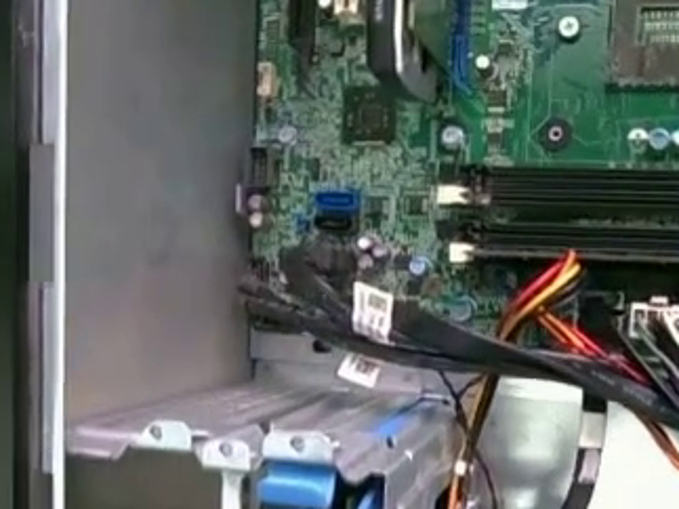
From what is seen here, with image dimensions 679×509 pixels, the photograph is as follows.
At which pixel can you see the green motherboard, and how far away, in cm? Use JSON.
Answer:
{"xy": [673, 53], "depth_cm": 29.4}

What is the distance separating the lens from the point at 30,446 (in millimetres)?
196

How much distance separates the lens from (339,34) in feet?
1.094

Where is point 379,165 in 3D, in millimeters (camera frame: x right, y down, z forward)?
(16, -34, 328)

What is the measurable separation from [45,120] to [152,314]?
94 millimetres

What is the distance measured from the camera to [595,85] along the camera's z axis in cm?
30.4

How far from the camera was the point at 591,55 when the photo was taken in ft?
1.001

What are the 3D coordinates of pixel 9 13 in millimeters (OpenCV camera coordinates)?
(-72, -52, 195)

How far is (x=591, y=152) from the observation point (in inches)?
11.96

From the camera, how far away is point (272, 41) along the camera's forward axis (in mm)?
343

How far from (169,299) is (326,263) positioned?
5.7 centimetres

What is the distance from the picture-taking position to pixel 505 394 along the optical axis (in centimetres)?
32.5

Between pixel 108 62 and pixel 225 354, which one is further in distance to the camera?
pixel 225 354

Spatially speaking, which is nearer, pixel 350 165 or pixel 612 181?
pixel 612 181

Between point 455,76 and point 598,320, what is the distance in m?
0.103

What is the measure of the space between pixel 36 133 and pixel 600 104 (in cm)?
19.5

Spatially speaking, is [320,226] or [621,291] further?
[320,226]

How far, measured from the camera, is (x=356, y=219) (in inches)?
12.88
